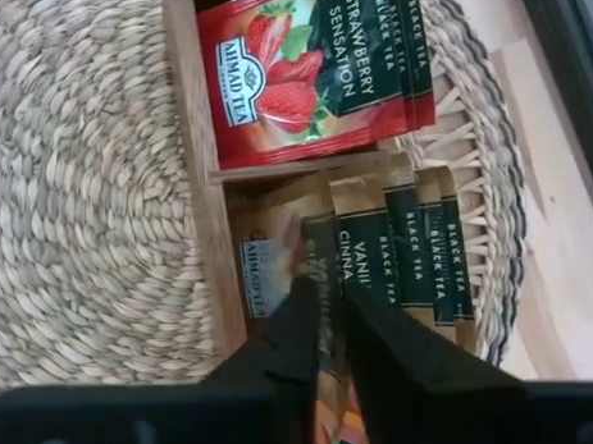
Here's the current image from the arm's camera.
Compute the norm of the vector from the dark-and-tan vanilla cinnamon sachets @ [397, 252] to the flat red strawberry sachets @ [315, 74].
6.6 cm

please estimate depth for the flat red strawberry sachets @ [315, 74]
14.1 cm from the camera.

Please verify whether the lens is less than 4 cm from the point at [428, 361]. Return a boolean.
false

Can you tell how far the dark-and-tan vanilla cinnamon sachets @ [397, 252] is from the camera?
Roughly 13.7 cm.

Depth of the point at [489, 425] from the viewer?
The camera is 4.2 cm from the point at [489, 425].

The point at [10, 385] and the point at [314, 319]: which is further from the camera?
The point at [10, 385] is more distant.

